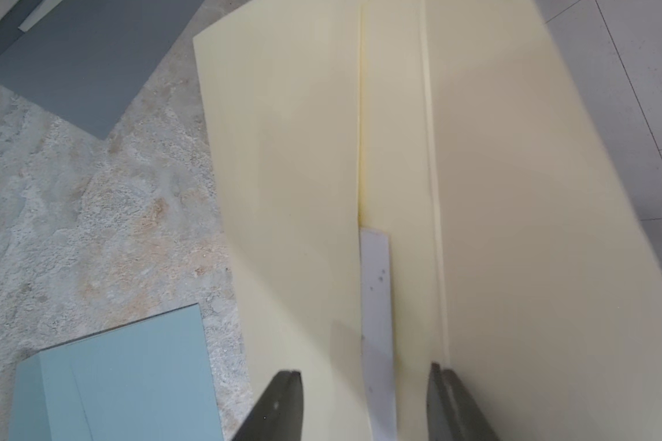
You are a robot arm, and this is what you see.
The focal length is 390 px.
Along the gripper's pointing direction, the dark grey envelope @ [80, 63] lies ahead of the fingertips by 10 inches.
For a straight-on approach to the dark grey envelope @ [80, 63], shift the end effector 9 inches to the left and 1 inch up.
